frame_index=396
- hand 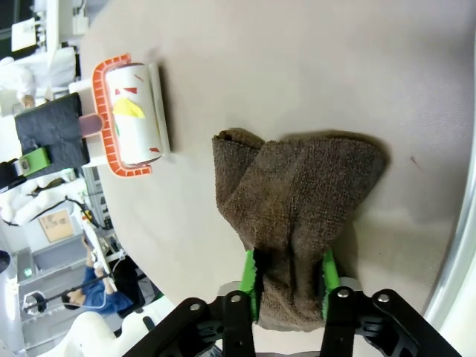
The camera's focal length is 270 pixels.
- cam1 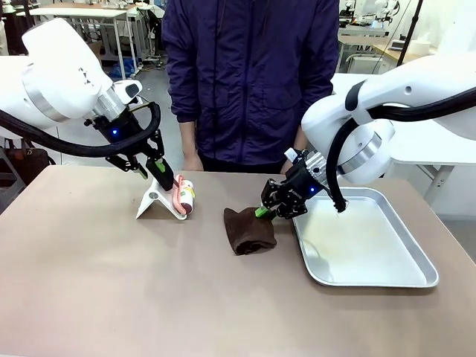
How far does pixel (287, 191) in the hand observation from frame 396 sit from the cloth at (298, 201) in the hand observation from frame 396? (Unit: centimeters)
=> 0.9 centimeters
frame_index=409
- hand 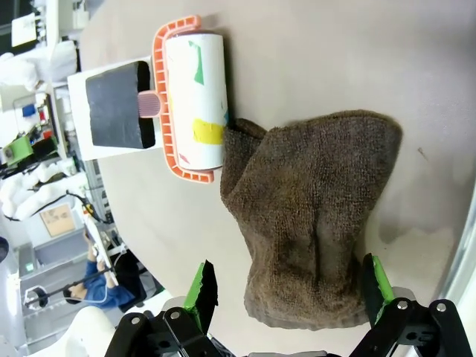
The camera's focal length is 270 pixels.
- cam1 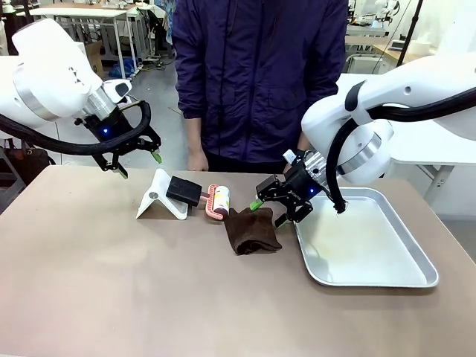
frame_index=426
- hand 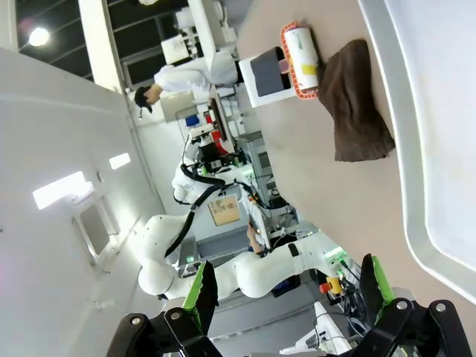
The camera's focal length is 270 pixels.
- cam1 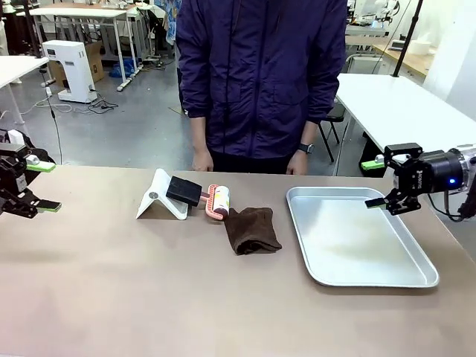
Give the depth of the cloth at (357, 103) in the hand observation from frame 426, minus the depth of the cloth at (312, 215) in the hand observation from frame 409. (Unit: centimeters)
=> 15.3 centimeters
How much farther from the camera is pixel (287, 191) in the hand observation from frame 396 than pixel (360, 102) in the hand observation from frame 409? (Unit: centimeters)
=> 2.4 centimeters
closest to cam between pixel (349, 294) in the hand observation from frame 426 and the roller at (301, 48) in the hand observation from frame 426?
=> The roller at (301, 48) in the hand observation from frame 426
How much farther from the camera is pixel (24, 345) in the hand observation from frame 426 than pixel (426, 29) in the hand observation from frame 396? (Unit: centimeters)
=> 104.1 centimeters
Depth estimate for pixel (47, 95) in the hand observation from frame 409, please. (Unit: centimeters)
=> 153.4 centimeters
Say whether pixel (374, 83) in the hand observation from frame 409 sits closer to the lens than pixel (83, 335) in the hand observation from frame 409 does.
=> Yes
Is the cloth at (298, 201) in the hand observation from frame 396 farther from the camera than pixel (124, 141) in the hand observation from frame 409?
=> No
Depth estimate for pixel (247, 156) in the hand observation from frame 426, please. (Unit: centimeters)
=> 242.2 centimeters
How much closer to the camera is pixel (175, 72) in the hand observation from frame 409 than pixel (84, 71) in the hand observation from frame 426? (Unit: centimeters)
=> 431.1 centimeters
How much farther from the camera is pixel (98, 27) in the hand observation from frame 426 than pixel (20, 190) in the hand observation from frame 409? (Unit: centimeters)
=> 279.7 centimeters
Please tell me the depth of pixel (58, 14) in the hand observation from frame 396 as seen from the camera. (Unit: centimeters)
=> 92.7 centimeters
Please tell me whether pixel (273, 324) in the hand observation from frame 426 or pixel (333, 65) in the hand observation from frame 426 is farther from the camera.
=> Pixel (273, 324) in the hand observation from frame 426
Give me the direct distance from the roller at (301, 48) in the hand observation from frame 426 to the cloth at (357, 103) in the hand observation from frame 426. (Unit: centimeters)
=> 14.5 centimeters
